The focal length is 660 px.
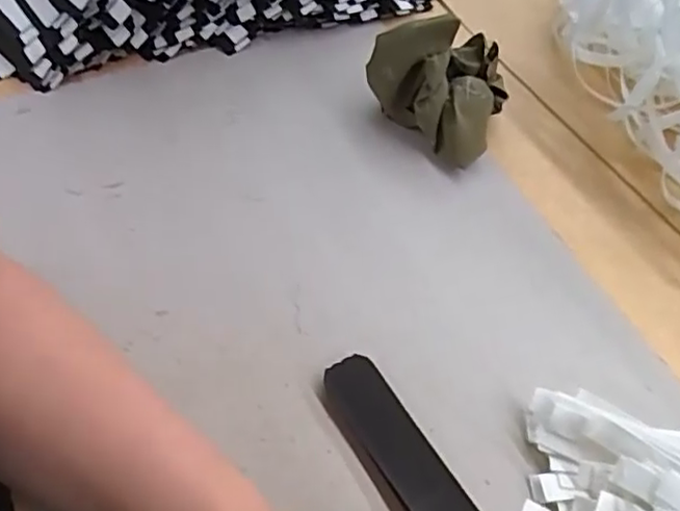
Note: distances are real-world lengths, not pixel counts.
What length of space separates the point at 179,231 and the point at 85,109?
151 millimetres

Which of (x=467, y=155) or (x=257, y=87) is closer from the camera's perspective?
(x=467, y=155)

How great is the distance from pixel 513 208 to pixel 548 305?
0.256ft

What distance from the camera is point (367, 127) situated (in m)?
0.52

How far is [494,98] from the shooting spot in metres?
0.51

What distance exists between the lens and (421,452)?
0.37 m

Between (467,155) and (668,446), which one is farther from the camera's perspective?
(467,155)

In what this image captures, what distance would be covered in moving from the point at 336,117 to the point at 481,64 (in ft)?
0.40

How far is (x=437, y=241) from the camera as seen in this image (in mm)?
450

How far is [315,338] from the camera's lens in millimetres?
406

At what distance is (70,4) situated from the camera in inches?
19.62

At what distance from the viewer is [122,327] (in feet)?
1.31

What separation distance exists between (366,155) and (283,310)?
0.15m

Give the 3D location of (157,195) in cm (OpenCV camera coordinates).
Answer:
(-13.1, -4.3, 47.0)

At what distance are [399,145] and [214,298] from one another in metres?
0.19

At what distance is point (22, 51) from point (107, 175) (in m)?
0.14

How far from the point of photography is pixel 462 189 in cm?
48.0

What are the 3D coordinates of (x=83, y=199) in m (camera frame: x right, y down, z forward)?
(-0.180, -0.040, 0.459)

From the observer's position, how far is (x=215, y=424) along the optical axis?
37.3 cm

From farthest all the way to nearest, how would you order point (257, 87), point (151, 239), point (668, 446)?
point (257, 87) > point (151, 239) > point (668, 446)

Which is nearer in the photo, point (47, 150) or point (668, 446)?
point (668, 446)

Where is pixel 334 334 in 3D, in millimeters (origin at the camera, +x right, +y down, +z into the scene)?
(-4, 48, 404)

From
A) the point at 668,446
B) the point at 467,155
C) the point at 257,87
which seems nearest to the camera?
the point at 668,446
